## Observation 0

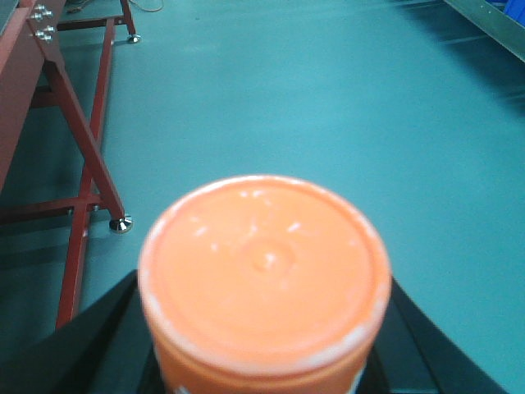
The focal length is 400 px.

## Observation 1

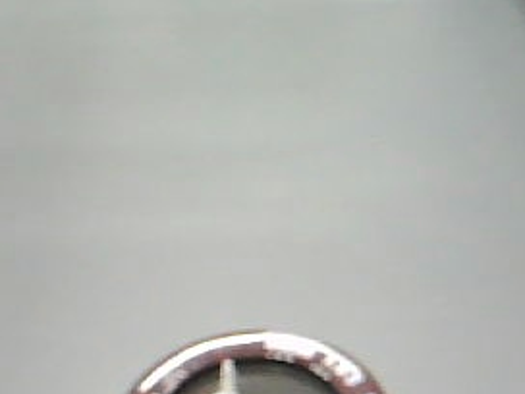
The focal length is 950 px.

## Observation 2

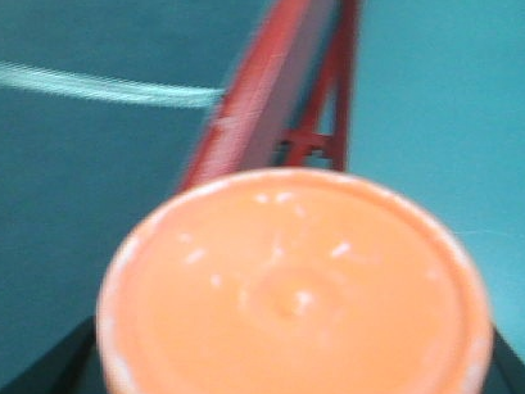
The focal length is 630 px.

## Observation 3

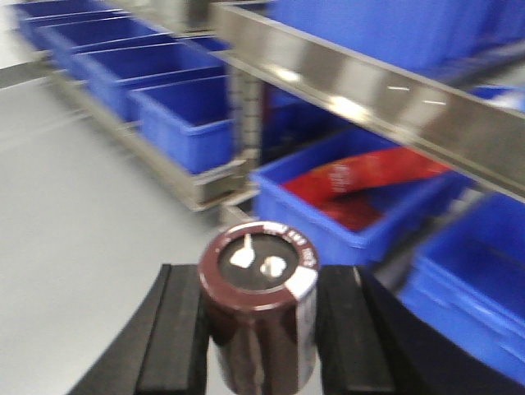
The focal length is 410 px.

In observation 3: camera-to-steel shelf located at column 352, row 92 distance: 0.696 m
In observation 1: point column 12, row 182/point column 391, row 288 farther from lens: point column 12, row 182
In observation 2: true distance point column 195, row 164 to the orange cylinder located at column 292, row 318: 0.441 m
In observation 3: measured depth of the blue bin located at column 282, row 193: 0.991 m
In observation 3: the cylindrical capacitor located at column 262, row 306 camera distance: 0.099 m
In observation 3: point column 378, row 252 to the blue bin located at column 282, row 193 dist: 0.262 m
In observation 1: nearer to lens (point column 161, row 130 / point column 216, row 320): point column 216, row 320
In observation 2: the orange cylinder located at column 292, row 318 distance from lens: 0.086 m
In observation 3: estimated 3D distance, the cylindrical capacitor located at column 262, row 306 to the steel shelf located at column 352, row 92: 0.645 m
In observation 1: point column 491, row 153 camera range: 2.072 m
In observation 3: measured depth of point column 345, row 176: 1.142 m
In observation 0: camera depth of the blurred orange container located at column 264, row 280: 0.085 m
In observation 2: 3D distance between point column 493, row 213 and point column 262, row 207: 1.641 m
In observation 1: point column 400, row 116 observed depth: 2.200 m
